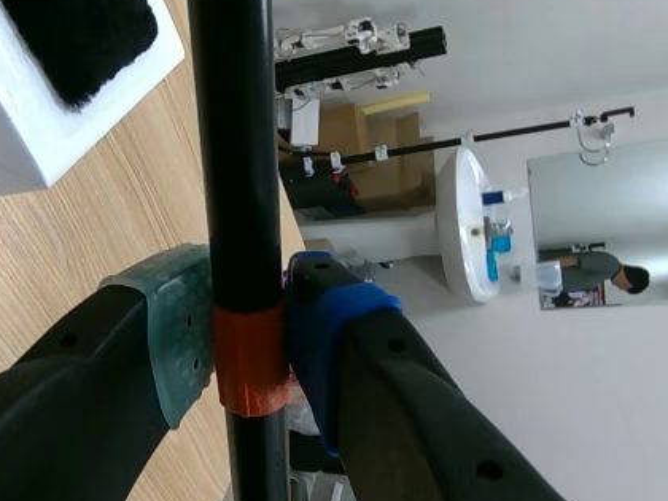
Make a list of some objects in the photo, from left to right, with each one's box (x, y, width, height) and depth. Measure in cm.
1. white box: [289, 99, 32, 49]; 219.8 cm
2. white sink: [301, 148, 197, 156]; 212.0 cm
3. cardboard box: [315, 105, 59, 51]; 236.8 cm
4. cardboard box: [348, 113, 88, 99]; 248.0 cm

